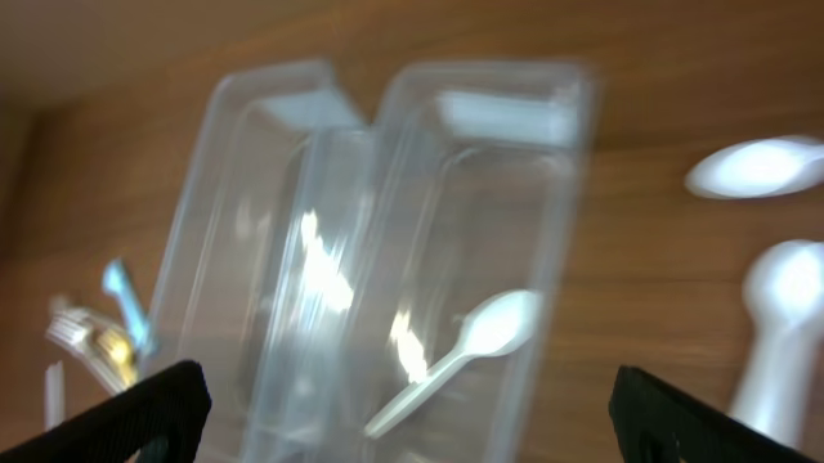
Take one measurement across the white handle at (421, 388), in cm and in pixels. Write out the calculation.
Actual span ≈ 10.3 cm
Endpoints: (367, 435), (462, 354)
Span in the image = √((462 − 367)² + (435 − 354)²) = 125 px
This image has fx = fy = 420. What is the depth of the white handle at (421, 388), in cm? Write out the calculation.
Depth = focal length × actual span / span in the image = 420 × 10.3 / 125 = 34.6 cm
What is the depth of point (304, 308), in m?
0.395
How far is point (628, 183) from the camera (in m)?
0.307
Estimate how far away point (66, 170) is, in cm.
65.6
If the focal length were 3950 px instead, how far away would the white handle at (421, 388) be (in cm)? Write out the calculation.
Depth = focal length × actual span / span in the image = 3950 × 10.3 / 125 = 325.5 cm
